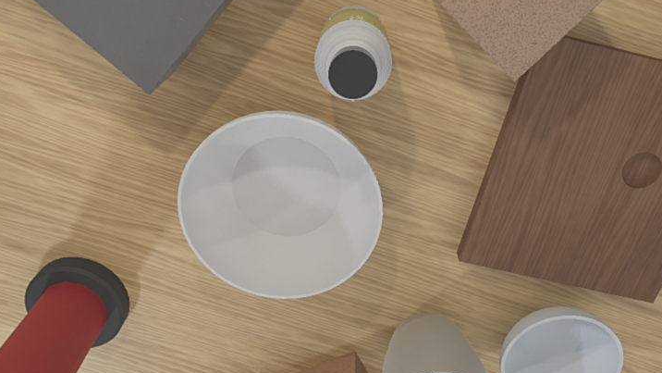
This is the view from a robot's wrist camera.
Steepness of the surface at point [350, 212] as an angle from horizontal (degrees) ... 40°
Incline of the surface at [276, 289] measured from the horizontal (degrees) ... 81°
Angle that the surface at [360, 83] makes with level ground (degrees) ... 0°
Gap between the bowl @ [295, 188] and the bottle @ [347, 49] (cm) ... 2.9 centimetres
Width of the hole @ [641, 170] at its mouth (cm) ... 3.1 centimetres
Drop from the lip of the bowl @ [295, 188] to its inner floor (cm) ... 4.6 centimetres
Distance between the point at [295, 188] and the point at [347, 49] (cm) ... 17.4 centimetres
